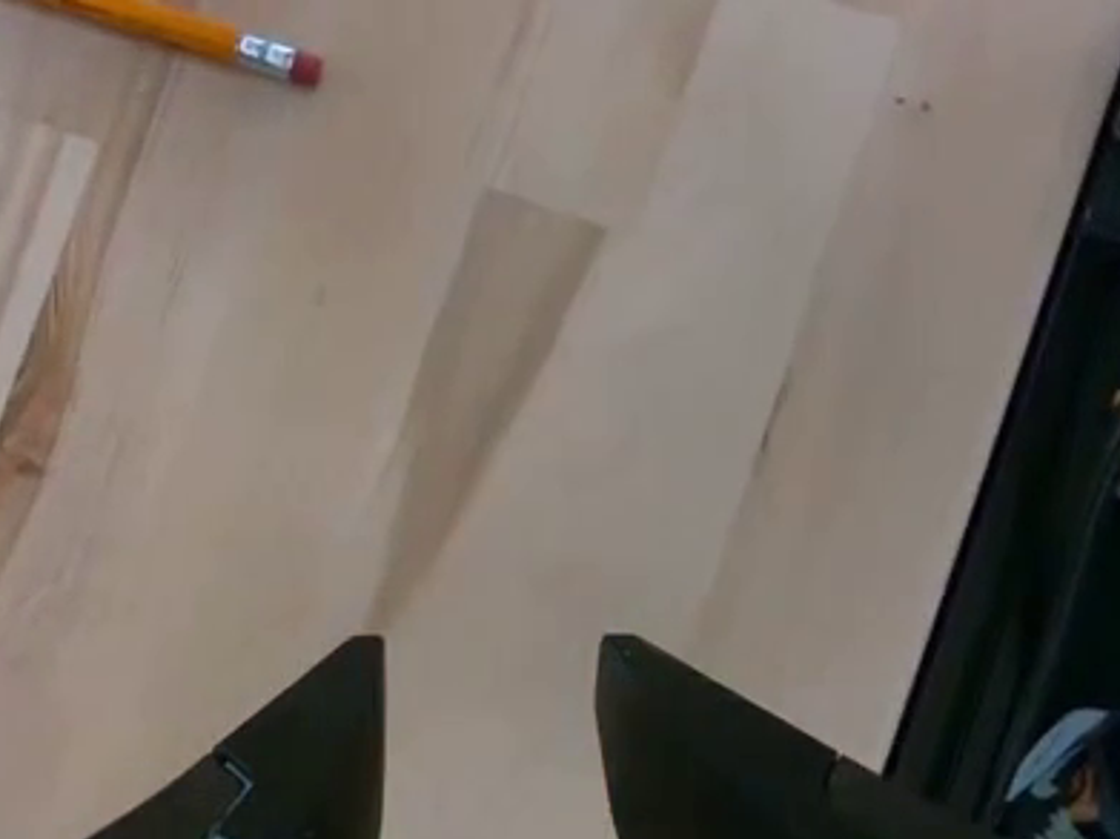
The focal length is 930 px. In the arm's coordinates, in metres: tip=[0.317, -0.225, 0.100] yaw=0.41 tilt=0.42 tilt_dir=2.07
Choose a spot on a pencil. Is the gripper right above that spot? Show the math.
Pencil: at (219, 47)
Where the gripper would land: (490, 639)
Gap right in the picture ≈ -0.063 m
Gap up in the picture ≈ 0.142 m
Picture right, in the arm's axes = (cos(yaw), sin(yaw)) = (cos(0.41), sin(0.41)) = (0.917, 0.399)
Picture up, in the arm's axes = (-sin(yaw), cos(yaw)) = (-0.399, 0.917)
Move = gap right * picture right + gap up * picture up = -0.063 * (0.917, 0.399) + 0.142 * (-0.399, 0.917) = (-0.114, 0.105) m
Target = tip + move = (0.317, -0.225) + (-0.114, 0.105) = (0.203, -0.120) m
Length of the move = sqrt((-0.114)^2 + 0.105^2) = 0.155 m
Lined up (within 0.02 m)? 0.155 >= 0.02, so no
